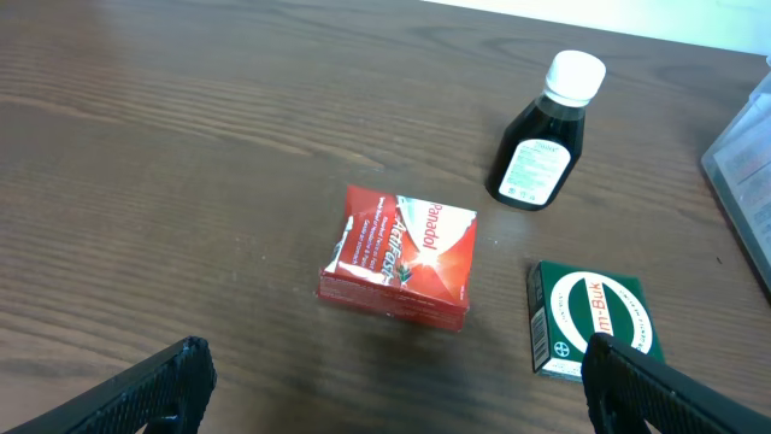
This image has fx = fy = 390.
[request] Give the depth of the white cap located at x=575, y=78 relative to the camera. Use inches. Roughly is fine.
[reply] Relative to the camera, the white cap located at x=575, y=78 sits at a depth of 9in.
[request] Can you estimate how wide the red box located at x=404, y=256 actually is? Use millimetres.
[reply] Edge to edge, the red box located at x=404, y=256 spans 76mm.
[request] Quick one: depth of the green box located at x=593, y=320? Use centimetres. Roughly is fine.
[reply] The green box located at x=593, y=320 has a depth from the camera of 21cm.
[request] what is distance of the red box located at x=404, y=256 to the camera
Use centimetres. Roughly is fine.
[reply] The camera is separated from the red box located at x=404, y=256 by 22cm.
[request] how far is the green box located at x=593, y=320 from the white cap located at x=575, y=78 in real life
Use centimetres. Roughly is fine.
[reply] Measured in 3D, the distance from the white cap located at x=575, y=78 to the green box located at x=593, y=320 is 14cm.
